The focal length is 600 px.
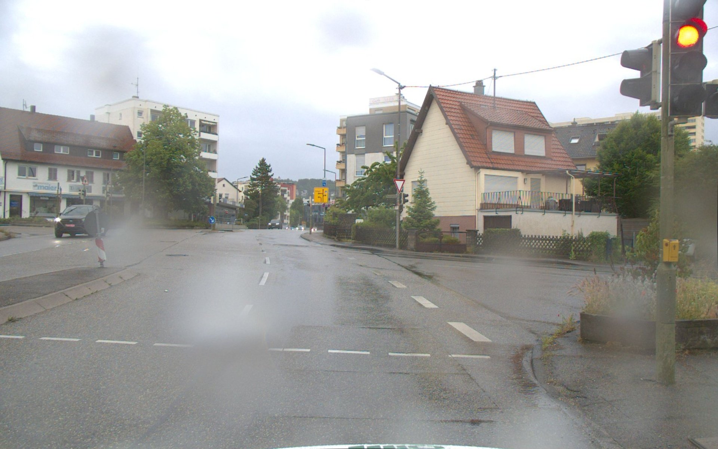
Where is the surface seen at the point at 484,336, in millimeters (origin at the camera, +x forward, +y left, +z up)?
(8280, -1641, -1505)

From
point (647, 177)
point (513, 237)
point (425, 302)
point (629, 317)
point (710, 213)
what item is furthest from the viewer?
point (647, 177)

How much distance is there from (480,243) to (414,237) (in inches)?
150

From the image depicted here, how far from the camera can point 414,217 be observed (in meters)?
32.7

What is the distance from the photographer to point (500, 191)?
1317 inches

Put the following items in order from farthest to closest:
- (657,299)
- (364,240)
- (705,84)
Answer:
1. (364,240)
2. (657,299)
3. (705,84)

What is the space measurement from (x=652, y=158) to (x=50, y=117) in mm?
68877

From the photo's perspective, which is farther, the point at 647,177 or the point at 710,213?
the point at 647,177

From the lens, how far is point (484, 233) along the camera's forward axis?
29268mm

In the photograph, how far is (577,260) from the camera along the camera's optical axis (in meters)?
24.2

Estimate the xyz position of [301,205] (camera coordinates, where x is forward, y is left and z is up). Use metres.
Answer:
(62.27, 6.57, 1.50)

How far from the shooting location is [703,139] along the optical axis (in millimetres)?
30404

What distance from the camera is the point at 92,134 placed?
78139 millimetres

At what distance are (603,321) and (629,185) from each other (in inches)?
1406

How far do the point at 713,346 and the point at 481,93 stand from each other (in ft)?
106

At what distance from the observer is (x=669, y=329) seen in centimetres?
552

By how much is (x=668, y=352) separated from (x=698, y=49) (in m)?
3.04

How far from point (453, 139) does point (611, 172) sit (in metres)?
12.6

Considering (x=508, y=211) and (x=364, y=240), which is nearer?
(x=508, y=211)

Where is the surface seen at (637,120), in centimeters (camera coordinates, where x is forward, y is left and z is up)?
(4075, -1843, 647)

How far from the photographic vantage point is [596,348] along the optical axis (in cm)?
697

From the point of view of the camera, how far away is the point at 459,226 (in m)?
34.2
